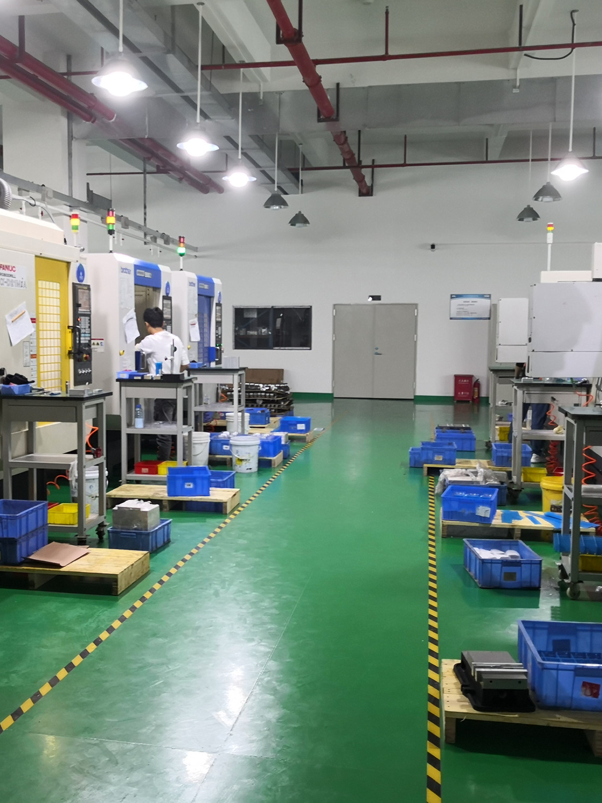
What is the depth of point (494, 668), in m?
3.124
